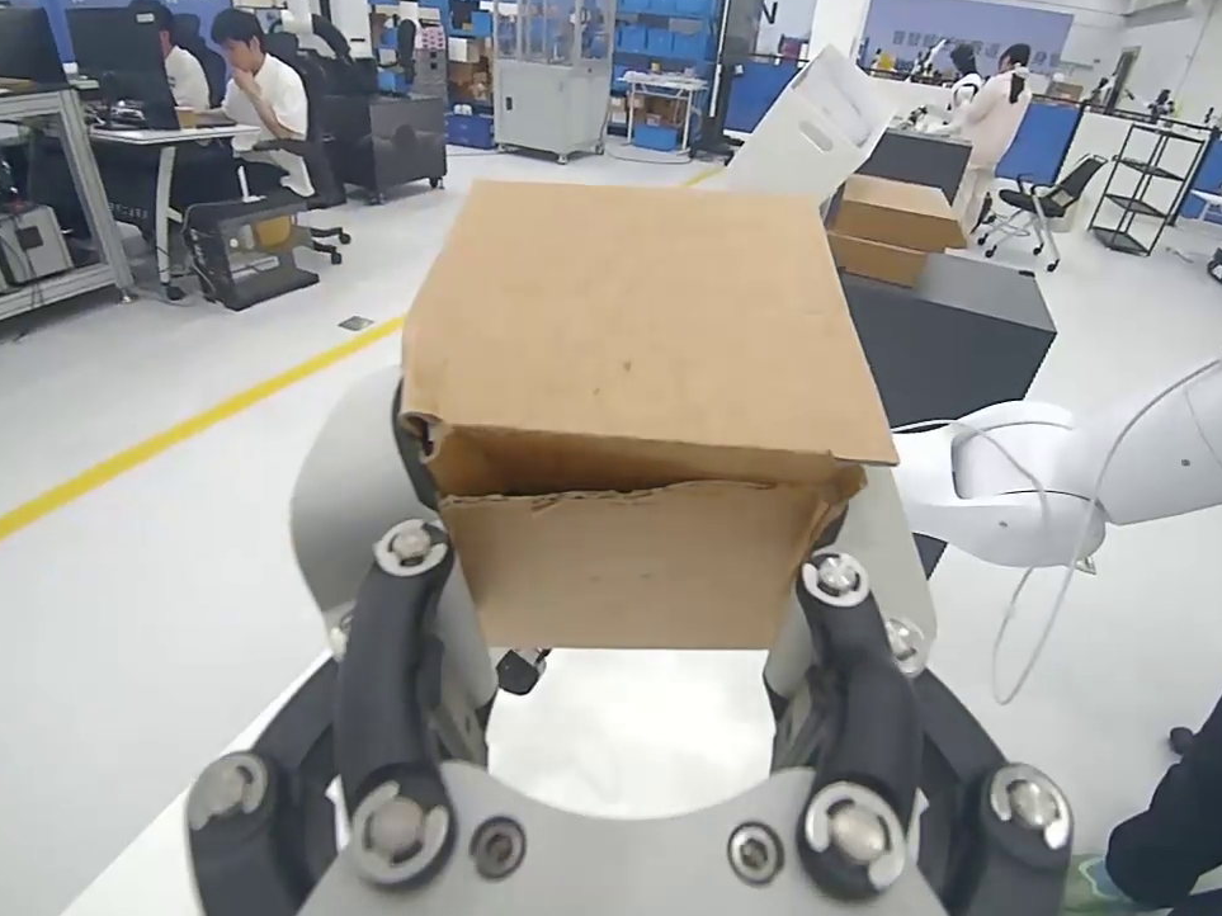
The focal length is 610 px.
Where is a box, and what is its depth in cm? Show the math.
Position in the image: (642, 402)
Opposite edges: (404, 414), (883, 417)
Size in pixels = √((883 - 404)² + (417 - 414)²) = 479 px
Physical size ≈ 7.9 cm
Depth = focal length · physical size / size in pixels = 610 · 7.9 / 479 = 10.1 cm
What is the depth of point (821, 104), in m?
1.22
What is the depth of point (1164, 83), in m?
5.94
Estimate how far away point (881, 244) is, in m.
1.15
